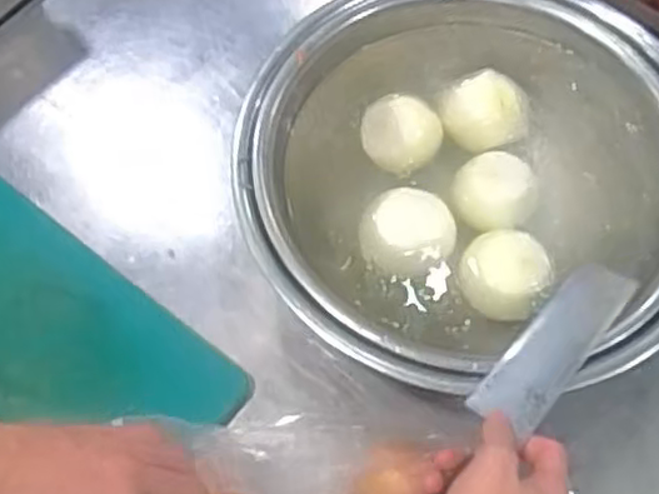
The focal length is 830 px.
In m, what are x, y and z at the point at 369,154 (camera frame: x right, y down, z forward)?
(0.033, -0.076, 0.687)

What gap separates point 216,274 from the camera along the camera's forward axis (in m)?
0.713

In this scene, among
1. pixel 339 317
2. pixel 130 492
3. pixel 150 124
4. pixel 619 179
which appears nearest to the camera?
pixel 130 492

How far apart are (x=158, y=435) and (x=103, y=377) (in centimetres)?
17.8

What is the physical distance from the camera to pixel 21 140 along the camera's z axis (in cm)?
76.3

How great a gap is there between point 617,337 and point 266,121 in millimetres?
308

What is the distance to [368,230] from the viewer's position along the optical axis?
65.7 cm

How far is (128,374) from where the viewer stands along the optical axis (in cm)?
65.2

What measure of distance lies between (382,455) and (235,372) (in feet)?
0.461

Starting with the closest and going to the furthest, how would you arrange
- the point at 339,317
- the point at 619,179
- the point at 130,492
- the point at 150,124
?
the point at 130,492 → the point at 339,317 → the point at 619,179 → the point at 150,124

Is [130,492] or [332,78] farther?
[332,78]

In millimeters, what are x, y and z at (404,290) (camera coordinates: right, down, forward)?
(56, 33, 629)

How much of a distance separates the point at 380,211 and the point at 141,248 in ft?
0.696

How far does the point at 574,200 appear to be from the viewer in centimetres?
66.8

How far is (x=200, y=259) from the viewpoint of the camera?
71.6cm

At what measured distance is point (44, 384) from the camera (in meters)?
0.647

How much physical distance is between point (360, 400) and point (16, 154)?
0.383 metres

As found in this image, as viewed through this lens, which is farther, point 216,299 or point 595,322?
point 216,299

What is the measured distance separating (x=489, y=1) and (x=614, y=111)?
142 millimetres

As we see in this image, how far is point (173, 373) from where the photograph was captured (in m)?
0.654

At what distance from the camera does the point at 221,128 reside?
2.540 feet

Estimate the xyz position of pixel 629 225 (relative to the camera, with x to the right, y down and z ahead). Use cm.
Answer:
(23.1, -1.6, 64.7)

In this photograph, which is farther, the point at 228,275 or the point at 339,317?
the point at 228,275
